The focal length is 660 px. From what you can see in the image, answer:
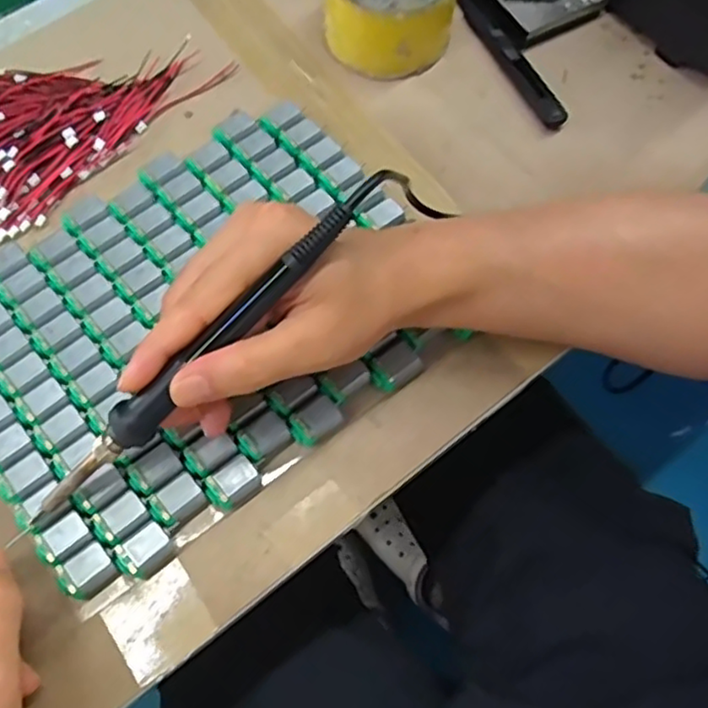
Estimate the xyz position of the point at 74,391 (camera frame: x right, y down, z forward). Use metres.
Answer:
(-0.149, 0.020, 0.339)

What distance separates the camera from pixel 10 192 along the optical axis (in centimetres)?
39.3

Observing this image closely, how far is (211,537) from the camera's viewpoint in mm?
328

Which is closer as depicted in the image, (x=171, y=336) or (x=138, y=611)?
(x=171, y=336)

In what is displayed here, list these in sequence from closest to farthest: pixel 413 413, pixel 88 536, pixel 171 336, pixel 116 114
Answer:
1. pixel 171 336
2. pixel 88 536
3. pixel 413 413
4. pixel 116 114

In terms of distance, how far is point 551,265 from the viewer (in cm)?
33.6

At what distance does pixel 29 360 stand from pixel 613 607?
40.4 cm

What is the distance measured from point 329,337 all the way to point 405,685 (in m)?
0.266

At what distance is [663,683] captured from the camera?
1.349ft

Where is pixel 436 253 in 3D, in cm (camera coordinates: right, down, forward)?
(3.8, -4.7, 32.2)

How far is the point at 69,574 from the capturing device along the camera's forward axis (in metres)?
0.302

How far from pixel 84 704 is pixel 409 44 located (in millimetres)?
426

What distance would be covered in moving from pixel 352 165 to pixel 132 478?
22.7cm

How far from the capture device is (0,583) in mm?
272

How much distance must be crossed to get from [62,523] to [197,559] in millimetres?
69

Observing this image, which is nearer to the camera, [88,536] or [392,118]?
[88,536]

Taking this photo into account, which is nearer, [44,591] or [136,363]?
[136,363]

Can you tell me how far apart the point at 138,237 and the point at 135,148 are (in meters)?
0.078

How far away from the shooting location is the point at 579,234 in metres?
0.337

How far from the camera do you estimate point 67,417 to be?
334 millimetres

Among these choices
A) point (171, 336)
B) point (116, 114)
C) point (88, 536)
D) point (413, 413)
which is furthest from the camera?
point (116, 114)

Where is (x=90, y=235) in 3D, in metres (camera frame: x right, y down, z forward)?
(-0.154, -0.069, 0.379)

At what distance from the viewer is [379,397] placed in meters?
0.368
